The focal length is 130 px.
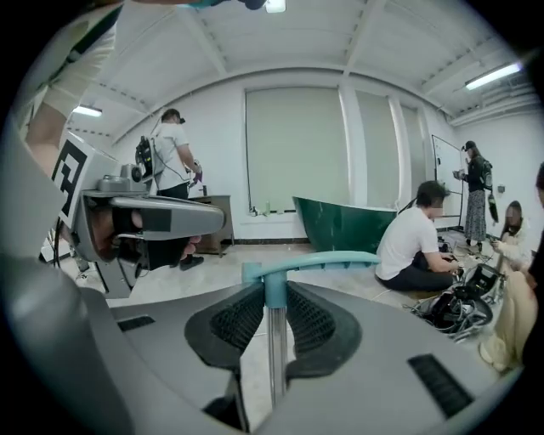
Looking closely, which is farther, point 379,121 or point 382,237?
point 379,121

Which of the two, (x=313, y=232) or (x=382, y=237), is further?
(x=313, y=232)

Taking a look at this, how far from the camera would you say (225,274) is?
118.0 centimetres

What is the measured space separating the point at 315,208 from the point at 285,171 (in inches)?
40.59

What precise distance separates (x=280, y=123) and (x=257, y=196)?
1.26 meters

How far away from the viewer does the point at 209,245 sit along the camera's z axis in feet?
4.94

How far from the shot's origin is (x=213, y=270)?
1.25 metres

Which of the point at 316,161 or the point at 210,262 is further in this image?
the point at 316,161

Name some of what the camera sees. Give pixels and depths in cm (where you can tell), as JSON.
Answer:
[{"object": "metal shaft", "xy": [274, 356]}, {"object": "green bathtub", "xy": [340, 223], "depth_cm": 112.9}, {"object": "teal grip", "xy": [310, 263]}]

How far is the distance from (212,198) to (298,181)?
1.28m

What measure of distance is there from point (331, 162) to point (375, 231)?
4.080 ft

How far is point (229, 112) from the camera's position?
166.0 cm

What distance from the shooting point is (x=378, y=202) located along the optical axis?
1869 millimetres

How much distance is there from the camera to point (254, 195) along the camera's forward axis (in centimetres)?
204.1

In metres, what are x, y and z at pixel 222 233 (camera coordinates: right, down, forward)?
(-0.714, 0.173, 1.626)

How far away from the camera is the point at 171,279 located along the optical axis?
102.3 centimetres

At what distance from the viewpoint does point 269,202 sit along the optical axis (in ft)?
6.34

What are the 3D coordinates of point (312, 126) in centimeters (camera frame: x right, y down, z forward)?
(57.9, -150.4, 174.1)
